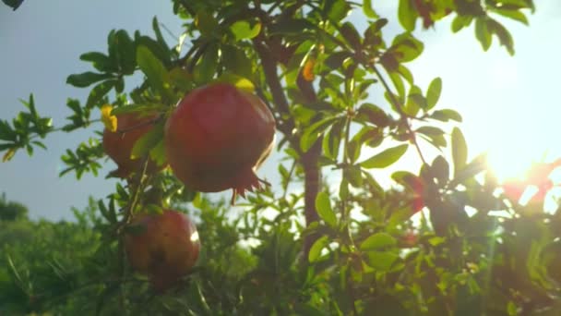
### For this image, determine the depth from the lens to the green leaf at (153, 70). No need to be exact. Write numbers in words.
Sixty-two centimetres.

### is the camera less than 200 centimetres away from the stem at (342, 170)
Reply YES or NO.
YES.

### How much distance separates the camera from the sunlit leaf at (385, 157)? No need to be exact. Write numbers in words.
Seventy-five centimetres.

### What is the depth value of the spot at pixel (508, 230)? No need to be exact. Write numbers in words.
Sixty-one centimetres.

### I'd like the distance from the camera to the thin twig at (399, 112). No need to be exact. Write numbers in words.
Seventy centimetres.

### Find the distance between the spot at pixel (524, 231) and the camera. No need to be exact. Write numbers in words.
Fifty-nine centimetres.

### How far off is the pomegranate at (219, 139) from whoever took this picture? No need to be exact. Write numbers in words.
Sixty centimetres.

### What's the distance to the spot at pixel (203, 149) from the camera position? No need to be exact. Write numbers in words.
Sixty centimetres.

